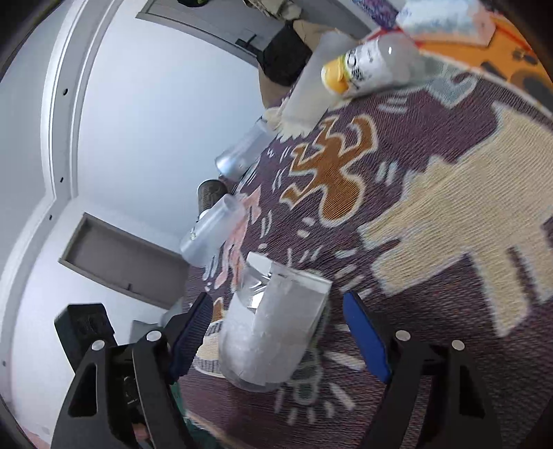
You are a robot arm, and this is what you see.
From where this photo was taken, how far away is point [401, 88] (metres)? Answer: 0.167 metres
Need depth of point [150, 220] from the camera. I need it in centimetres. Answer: 239.1 centimetres
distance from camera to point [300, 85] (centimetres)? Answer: 27.4 centimetres
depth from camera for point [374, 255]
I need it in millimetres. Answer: 143 millimetres
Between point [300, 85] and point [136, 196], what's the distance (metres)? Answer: 2.477 metres
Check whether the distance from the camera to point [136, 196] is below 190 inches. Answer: yep
